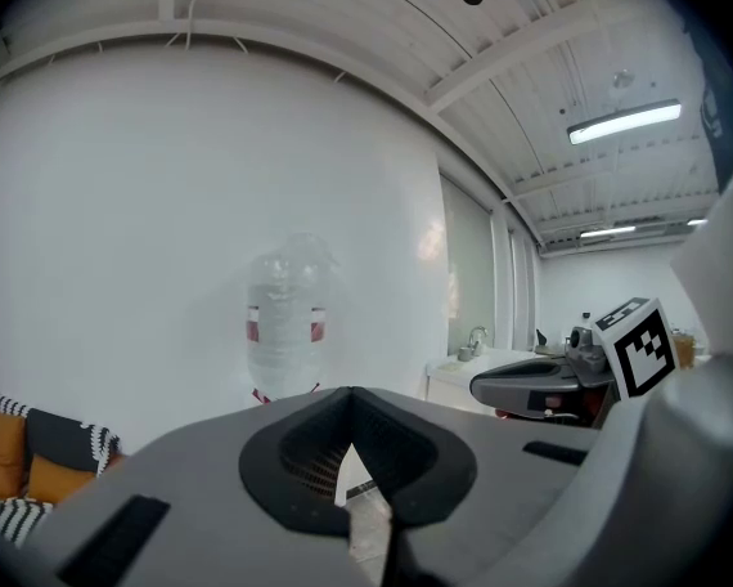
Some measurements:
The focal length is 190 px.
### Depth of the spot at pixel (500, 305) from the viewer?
~228.0 cm.

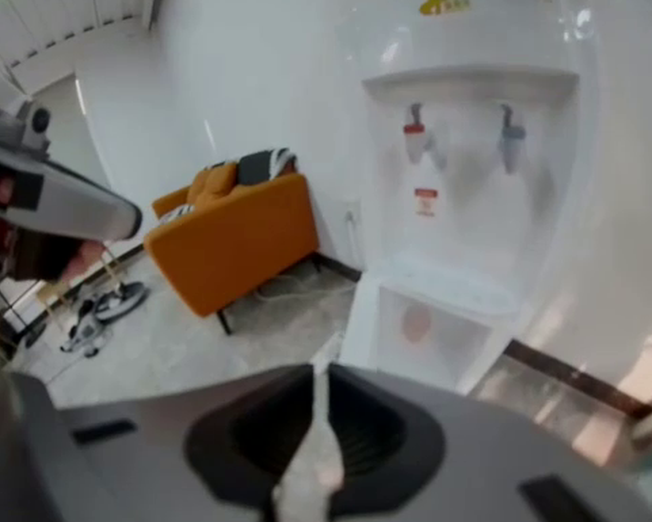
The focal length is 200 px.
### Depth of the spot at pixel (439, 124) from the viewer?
~21.4 cm.

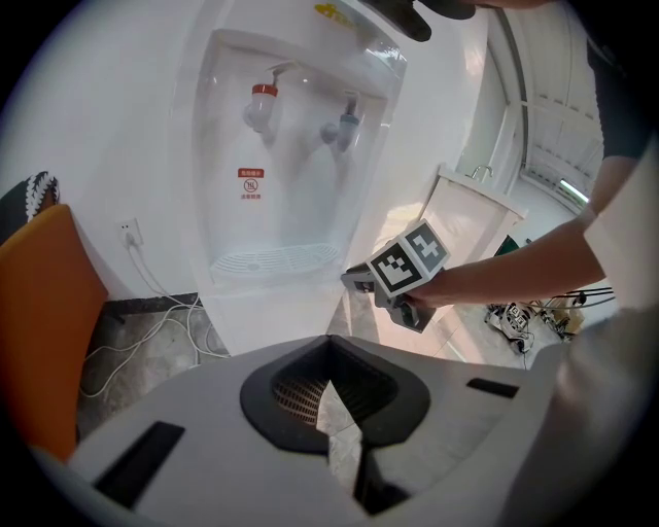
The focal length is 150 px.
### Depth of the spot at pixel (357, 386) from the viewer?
~7.1 cm.

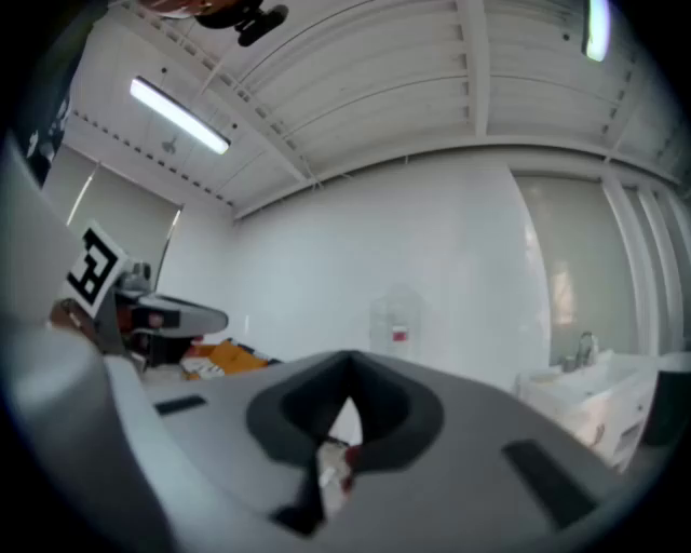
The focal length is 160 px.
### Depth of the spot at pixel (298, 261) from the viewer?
~175.9 cm.

